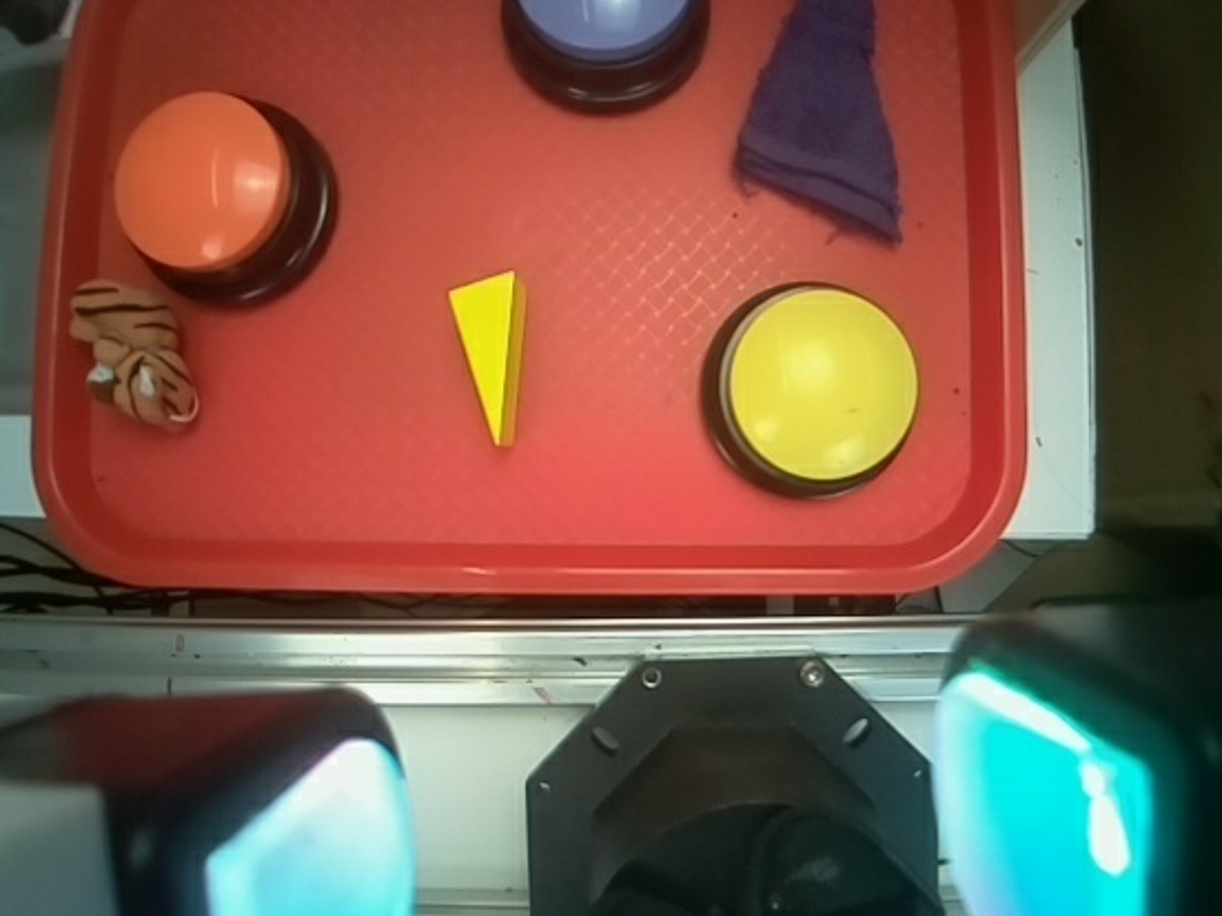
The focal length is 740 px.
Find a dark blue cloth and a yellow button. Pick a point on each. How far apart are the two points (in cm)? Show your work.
Dark blue cloth: pixel (828, 98), depth ≈ 28.9 cm
Yellow button: pixel (819, 384), depth ≈ 26.2 cm
Difference in the image plane ≈ 12.0 cm
Depth difference = 28.9 - 26.2 = 2.7 cm
Total distance = √(difference in the image plane² + depth difference²) = √(12.0² + 2.7²) = 12.3 cm
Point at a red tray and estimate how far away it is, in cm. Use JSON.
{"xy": [335, 531], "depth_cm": 28.8}
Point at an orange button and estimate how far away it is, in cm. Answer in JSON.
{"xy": [207, 189], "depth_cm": 26.2}
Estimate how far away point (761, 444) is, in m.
0.27
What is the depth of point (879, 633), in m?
0.28
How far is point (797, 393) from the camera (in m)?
0.26
